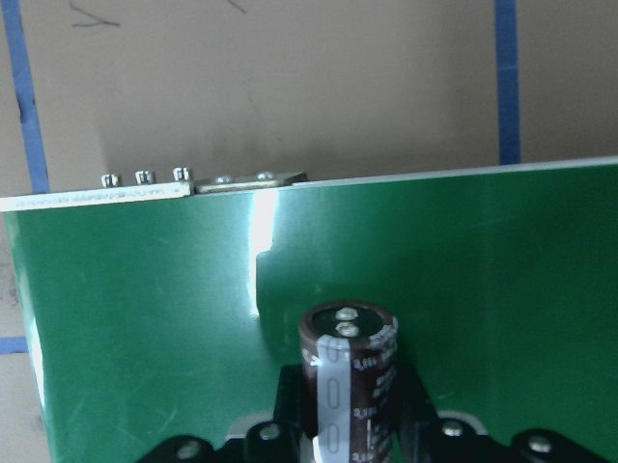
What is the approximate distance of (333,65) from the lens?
218mm

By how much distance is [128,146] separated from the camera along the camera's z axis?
9.17 inches

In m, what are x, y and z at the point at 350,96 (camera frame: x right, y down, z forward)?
(0.018, -0.066, 0.219)

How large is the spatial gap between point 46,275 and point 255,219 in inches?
3.38

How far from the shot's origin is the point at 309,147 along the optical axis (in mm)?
225

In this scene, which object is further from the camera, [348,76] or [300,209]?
[348,76]

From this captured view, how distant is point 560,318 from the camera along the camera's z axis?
0.522 ft

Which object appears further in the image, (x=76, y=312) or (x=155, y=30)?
(x=155, y=30)

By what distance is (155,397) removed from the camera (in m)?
0.18

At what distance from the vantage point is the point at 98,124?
233mm

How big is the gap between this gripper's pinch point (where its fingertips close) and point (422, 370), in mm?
30

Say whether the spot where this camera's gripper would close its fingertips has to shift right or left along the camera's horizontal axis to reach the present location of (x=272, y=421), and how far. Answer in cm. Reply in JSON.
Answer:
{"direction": "left", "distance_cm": 2.3}

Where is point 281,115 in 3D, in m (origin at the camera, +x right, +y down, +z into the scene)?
(-0.016, -0.058, 0.224)

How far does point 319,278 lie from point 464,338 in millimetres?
58

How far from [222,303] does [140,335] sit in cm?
3.6

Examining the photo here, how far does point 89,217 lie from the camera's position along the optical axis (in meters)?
0.17

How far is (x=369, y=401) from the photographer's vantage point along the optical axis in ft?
0.42

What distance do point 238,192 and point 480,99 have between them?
0.13m

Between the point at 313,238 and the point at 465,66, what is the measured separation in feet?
0.39

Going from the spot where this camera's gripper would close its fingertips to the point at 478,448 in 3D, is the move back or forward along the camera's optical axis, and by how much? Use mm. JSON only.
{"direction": "back", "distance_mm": 55}

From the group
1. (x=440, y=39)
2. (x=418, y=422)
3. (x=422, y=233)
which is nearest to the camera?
(x=418, y=422)

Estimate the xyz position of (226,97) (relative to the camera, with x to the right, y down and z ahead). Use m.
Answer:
(-0.044, -0.067, 0.225)

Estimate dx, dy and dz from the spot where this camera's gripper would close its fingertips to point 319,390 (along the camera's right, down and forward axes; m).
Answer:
(-0.010, -0.013, -0.032)

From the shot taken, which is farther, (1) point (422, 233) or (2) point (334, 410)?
(1) point (422, 233)

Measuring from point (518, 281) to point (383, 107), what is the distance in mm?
106

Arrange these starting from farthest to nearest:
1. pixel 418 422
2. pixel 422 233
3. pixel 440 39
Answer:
1. pixel 440 39
2. pixel 422 233
3. pixel 418 422

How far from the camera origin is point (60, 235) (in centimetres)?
17.0
